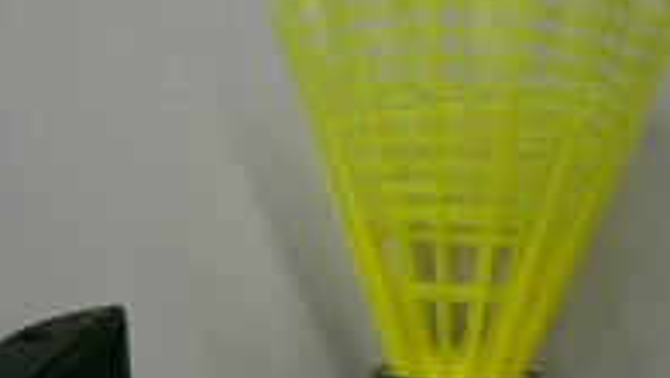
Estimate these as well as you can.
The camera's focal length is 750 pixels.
Estimate depth: pixel (262, 118).
=> Approx. 6.2 in
What's the depth to pixel (517, 49)?
=> Approx. 3.9 in
How much distance separates the camera from pixel (180, 77)?
=> Approx. 6.5 in
Depth-wise, pixel (293, 235) or pixel (414, 283): which comes first?
=> Pixel (414, 283)
Looking at this photo, what's the depth of pixel (266, 108)?
=> Approx. 6.3 in
Estimate the distance between the camera and pixel (77, 348).
=> Approx. 3.1 in
Taking depth into account, what's the distance between pixel (180, 77) and pixel (293, 235)?
=> Approx. 1.8 in
